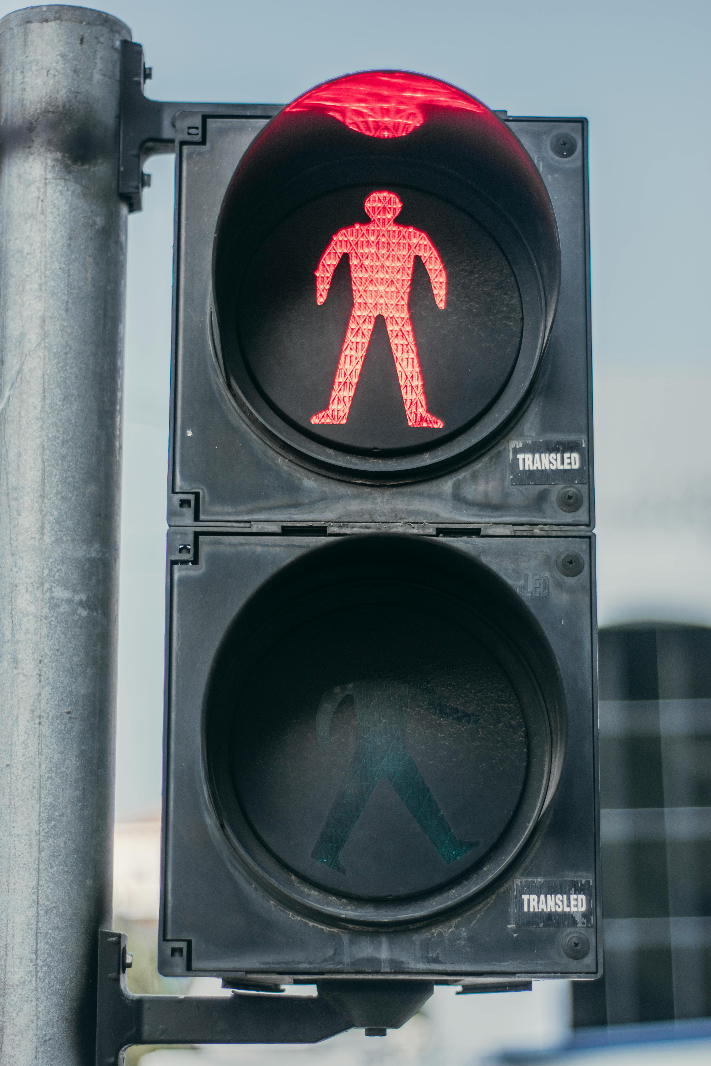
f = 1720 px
### Find the depth of the circular lens housing at x=382, y=729. Measure in cm. No need to be exact.
104

### Give me the range from the camera to the black traffic light housing at x=383, y=551. Measure in cm. No need to be exact.
106

### How far apart, point to point, are the black traffic light housing at x=383, y=551 and the circular lens housing at x=382, y=729 (cm)? No need to be exact.
11

### Please verify whether the lens is less than 170cm from pixel x=465, y=584.
yes

### depth from camera for pixel x=325, y=906
Measure in cm. No need to be exact.
100

### i need the depth for pixel x=583, y=817
Measure in cm. No need to be exact.
102

### How much distance separates the camera from pixel x=491, y=291 (cm)? No need to be exact.
107

